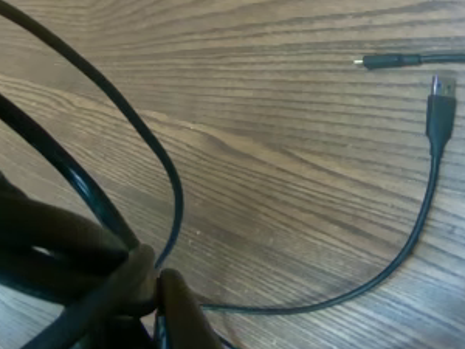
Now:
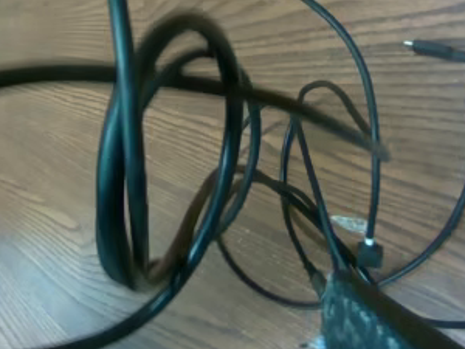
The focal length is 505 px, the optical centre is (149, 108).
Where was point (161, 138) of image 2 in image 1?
[105, 134]
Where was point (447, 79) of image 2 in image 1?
[407, 79]
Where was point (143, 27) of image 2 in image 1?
[85, 14]
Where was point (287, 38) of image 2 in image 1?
[242, 31]
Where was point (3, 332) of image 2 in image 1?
out of view
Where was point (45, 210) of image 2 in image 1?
out of view
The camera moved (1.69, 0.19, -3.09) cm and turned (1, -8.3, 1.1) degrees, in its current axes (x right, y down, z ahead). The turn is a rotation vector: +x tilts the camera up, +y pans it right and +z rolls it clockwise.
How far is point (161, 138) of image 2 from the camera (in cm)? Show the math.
Match in image 1: (105, 134)
Lens distortion: small
Without the rotation = (105, 134) rotated by (-1, 8.3, -1.1) degrees = (179, 143)
Parallax in x = 179 - 161 = 18 px
Pixels from centre = 179 - 149 = 30 px
Depth = (focal length * move right - pixels from centre * move ahead) / parallax = (505 * 1.69 - 30 * (-3.09)) / 18 = (853.45 - (-92.7)) / 18 = 946.15 / 18 = 52.6 cm
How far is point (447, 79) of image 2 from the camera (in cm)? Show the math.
Match in image 1: (407, 79)
Lens distortion: small
Without the rotation = (407, 79) rotated by (-1, 8.3, -1.1) degrees = (506, 79)
Parallax in x = 506 - 447 = 59 px
Pixels from centre = 506 - 149 = 357 px
Depth = (focal length * move right - pixels from centre * move ahead) / parallax = (505 * 1.69 - 357 * (-3.09)) / 59 = (853.45 - (-1103.13)) / 59 = 1956.58 / 59 = 33.2 cm
